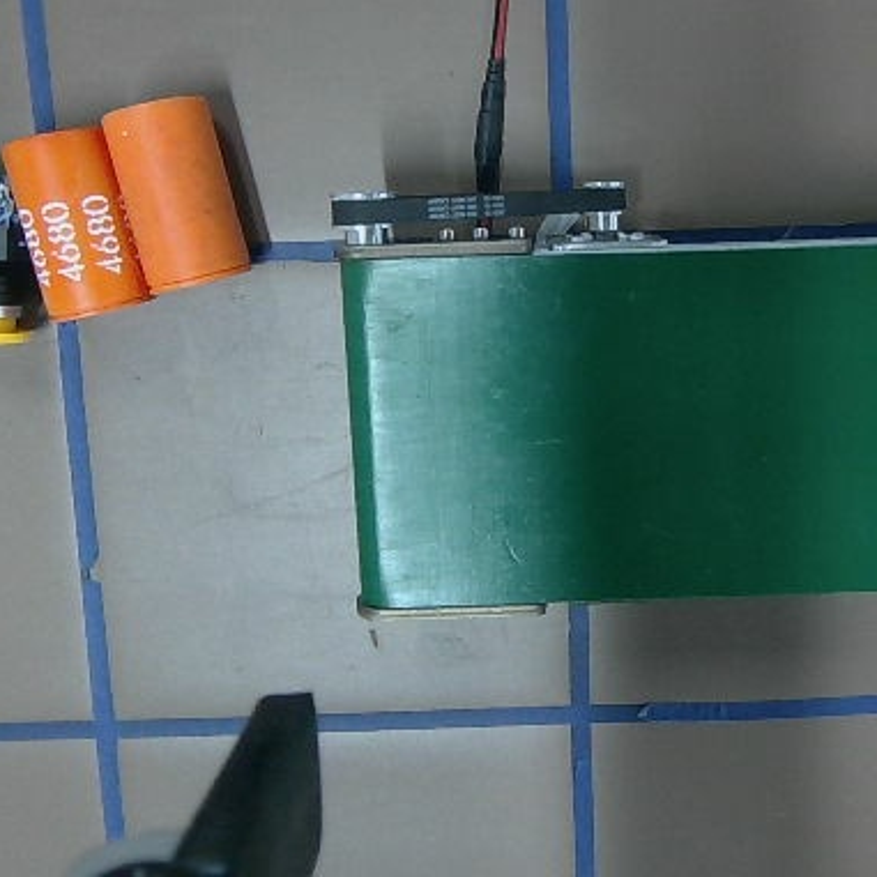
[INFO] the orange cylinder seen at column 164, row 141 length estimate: 79 millimetres
